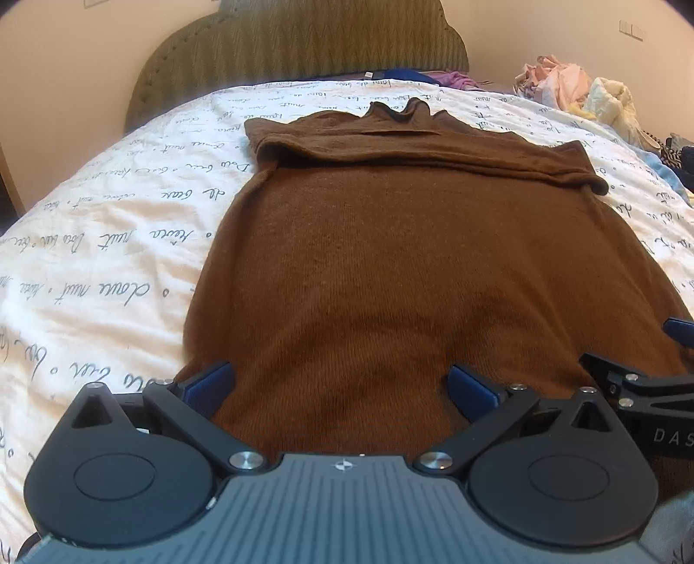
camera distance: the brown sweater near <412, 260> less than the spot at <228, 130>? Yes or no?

Yes

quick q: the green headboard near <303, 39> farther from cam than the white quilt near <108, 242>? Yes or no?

Yes

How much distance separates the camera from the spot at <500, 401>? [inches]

Approximately 3.6 inches.

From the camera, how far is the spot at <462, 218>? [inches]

9.1 inches, roughly.

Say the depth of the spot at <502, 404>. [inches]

It's about 3.3 inches away.

